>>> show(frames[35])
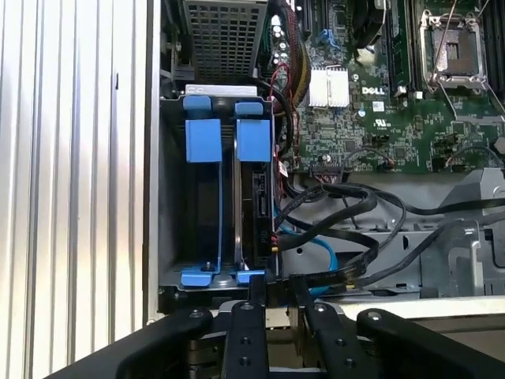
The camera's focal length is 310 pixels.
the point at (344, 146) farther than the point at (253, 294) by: 209 mm
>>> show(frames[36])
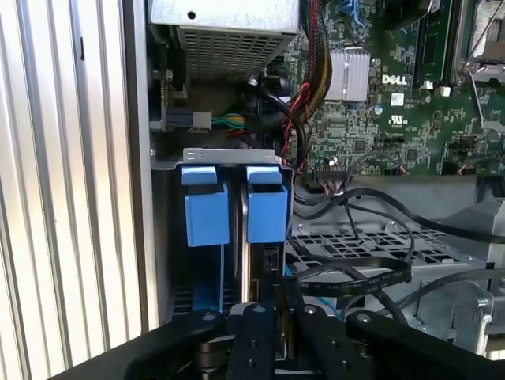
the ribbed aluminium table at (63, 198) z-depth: 292 mm
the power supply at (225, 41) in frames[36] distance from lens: 142 mm
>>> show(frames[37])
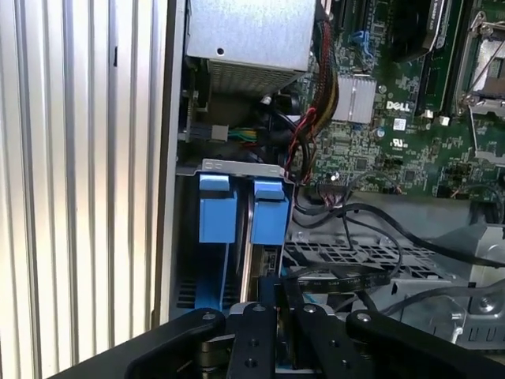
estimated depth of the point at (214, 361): 93 mm
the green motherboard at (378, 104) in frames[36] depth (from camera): 293 mm
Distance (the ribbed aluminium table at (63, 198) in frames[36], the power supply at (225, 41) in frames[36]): 238 mm
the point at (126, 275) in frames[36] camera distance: 318 mm
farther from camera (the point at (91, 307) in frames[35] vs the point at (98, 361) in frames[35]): the point at (91, 307) in frames[35]
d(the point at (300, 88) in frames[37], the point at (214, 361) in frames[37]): 262 mm
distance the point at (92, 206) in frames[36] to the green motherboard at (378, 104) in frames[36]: 293 mm
